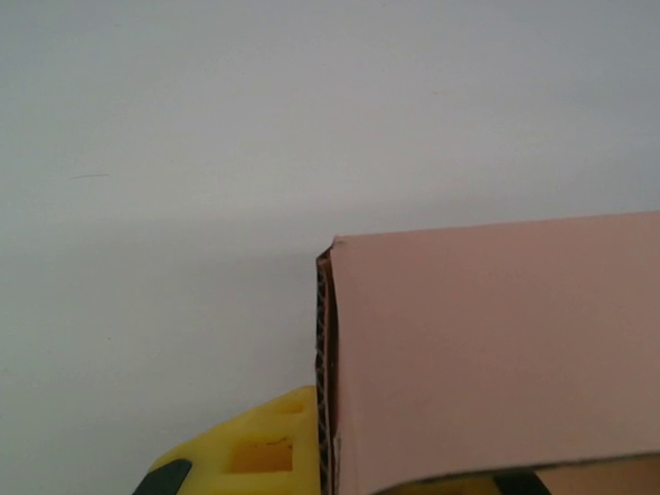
> Which is the more faraway one, point (243, 167) or point (597, 1)?
point (597, 1)
> How much is the distance from point (524, 88) to point (569, 212)?
10.9 centimetres
> Seen from the camera, which is farther off, point (182, 9) or point (65, 358)?
point (182, 9)
> Which is nearer to us in this shot, point (524, 88) or point (569, 212)?
point (569, 212)
> What's the depth to point (260, 133)?
24.5 centimetres
> Compute the norm of the vector from point (243, 167) to point (182, 9).
19.9 centimetres
